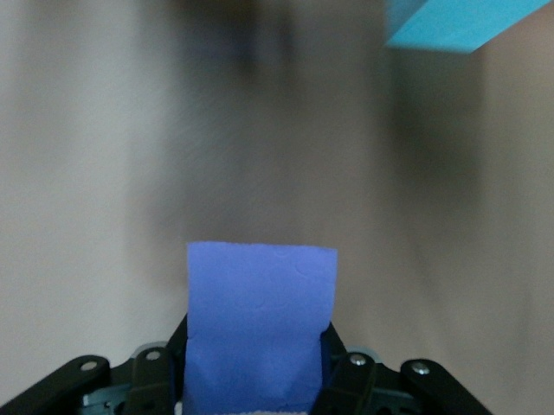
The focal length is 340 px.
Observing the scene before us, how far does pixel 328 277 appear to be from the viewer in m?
0.14

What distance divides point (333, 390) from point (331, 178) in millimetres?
126

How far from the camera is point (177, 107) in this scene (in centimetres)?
18.2

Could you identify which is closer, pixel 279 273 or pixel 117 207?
pixel 279 273

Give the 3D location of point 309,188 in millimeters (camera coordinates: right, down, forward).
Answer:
(17, -13, 194)

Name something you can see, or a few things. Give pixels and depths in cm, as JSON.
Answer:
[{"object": "purple cube", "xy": [259, 328], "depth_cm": 12.5}]

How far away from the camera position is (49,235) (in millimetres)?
172

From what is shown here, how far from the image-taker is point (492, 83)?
213 millimetres

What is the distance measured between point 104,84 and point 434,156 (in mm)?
194

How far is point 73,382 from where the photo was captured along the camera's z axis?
0.325 ft

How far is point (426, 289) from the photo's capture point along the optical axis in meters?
0.21

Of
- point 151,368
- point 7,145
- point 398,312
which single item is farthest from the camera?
point 398,312

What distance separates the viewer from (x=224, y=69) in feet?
0.61

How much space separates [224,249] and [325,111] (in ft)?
0.36

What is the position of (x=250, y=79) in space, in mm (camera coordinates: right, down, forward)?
(-16, -74, 188)

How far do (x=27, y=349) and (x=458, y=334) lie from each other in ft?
0.81

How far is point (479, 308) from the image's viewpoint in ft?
0.70

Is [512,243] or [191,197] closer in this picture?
[191,197]
